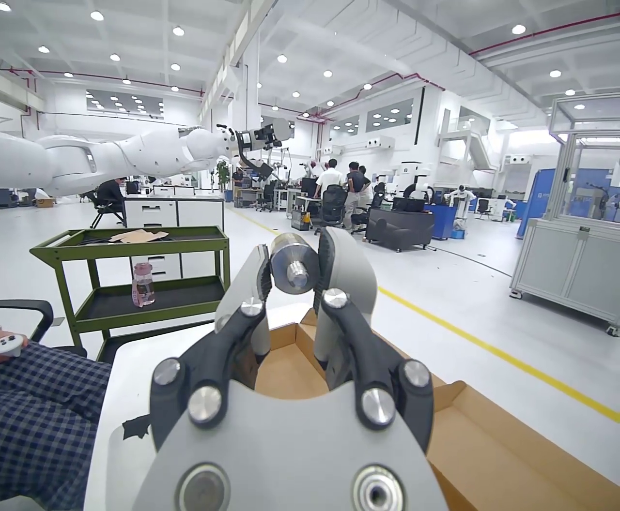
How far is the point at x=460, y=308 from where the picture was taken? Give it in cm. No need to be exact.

about 186cm

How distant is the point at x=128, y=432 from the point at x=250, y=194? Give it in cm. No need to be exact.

about 629cm

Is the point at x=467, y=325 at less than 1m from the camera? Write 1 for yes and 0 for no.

0

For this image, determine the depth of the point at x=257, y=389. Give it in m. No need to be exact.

about 0.50m

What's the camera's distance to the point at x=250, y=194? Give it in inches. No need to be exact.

about 247in

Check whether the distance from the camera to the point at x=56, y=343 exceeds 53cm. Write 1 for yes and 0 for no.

1

